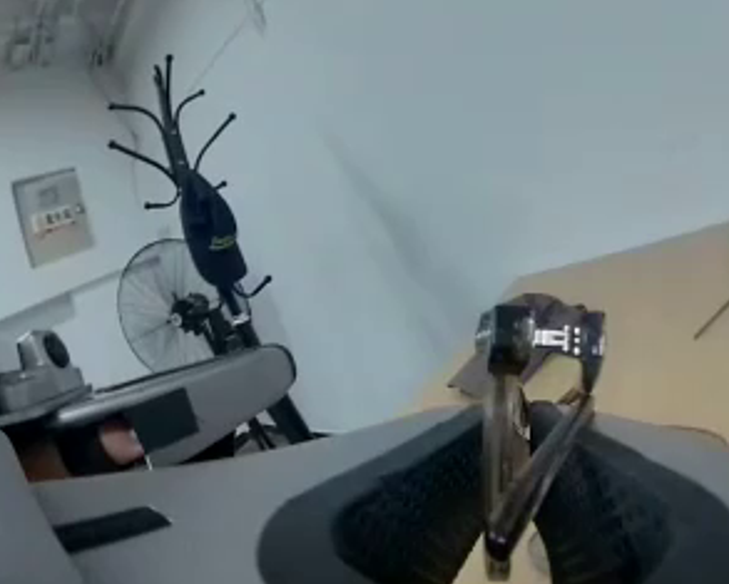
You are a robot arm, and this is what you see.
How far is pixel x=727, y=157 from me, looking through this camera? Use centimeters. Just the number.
63.5
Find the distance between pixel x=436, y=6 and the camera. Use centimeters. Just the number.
103.4
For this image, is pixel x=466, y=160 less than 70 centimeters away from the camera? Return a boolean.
False
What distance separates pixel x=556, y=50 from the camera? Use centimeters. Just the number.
84.0
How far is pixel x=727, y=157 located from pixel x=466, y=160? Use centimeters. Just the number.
82.5
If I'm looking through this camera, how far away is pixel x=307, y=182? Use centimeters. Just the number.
176.9
